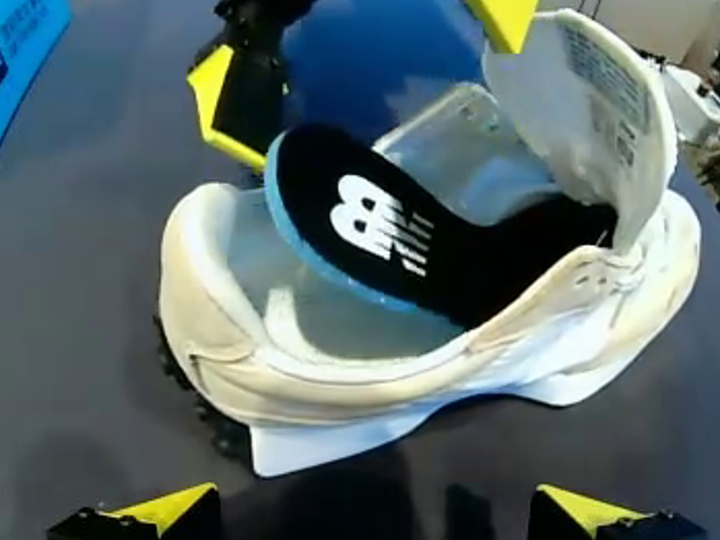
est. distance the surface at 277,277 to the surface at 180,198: 16.3cm
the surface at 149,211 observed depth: 25.8cm
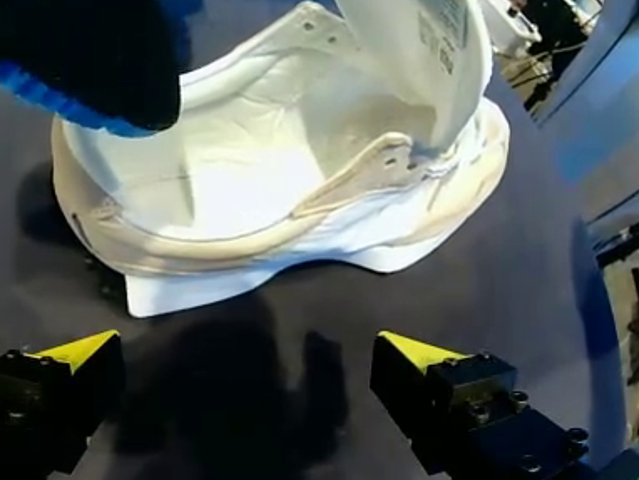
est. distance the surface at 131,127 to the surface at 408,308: 19.9cm
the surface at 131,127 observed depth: 6.0cm
